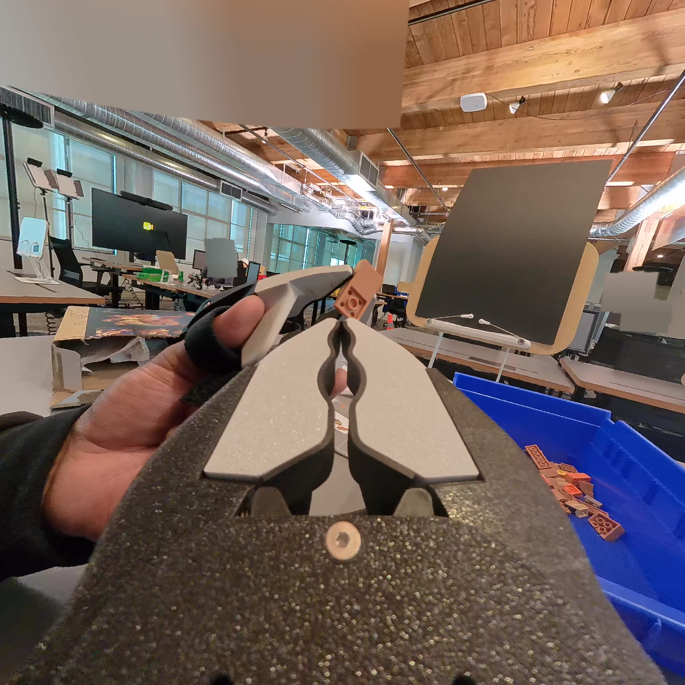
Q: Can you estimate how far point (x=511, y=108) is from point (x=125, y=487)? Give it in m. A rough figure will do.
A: around 4.69 meters
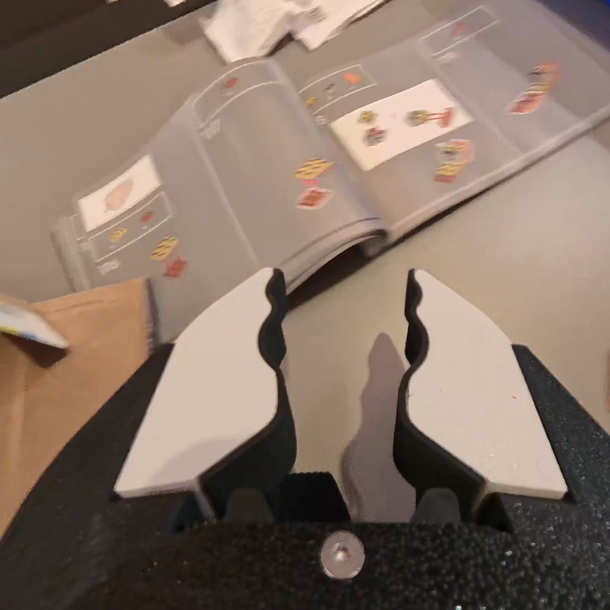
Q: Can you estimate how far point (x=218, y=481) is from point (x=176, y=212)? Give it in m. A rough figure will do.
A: around 0.19 meters
